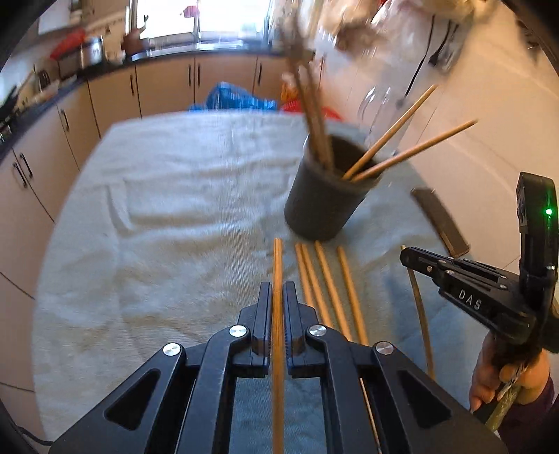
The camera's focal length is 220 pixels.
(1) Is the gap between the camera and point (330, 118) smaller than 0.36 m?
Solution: no
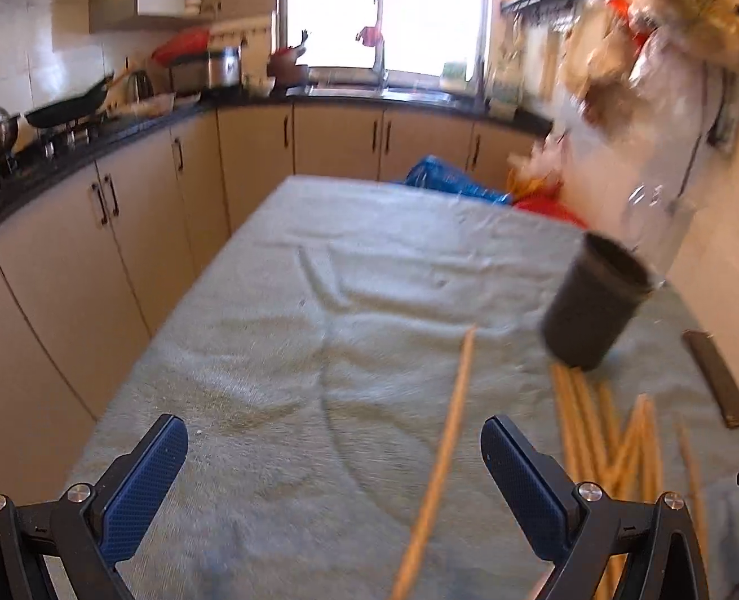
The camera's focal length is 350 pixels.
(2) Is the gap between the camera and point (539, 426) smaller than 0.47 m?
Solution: yes
